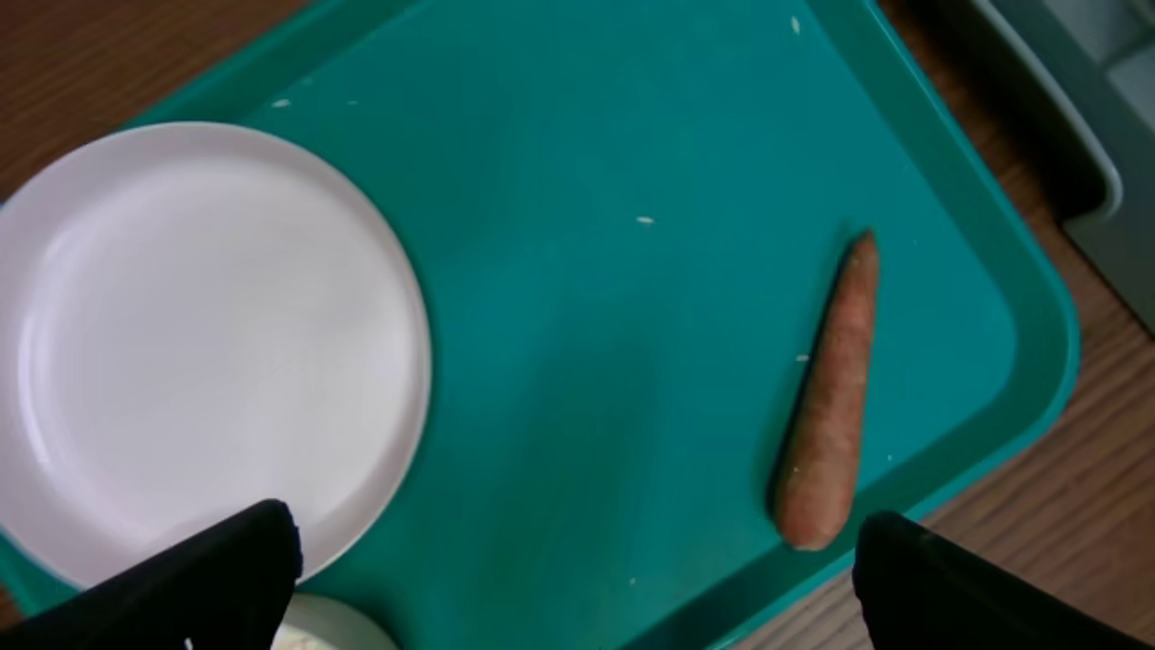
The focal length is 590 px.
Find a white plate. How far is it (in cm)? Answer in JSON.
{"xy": [181, 343], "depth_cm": 24.1}
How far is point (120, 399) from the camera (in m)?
0.24
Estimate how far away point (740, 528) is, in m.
0.24
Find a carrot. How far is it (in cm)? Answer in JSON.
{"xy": [831, 407], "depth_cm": 22.2}
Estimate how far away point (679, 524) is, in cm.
24.3
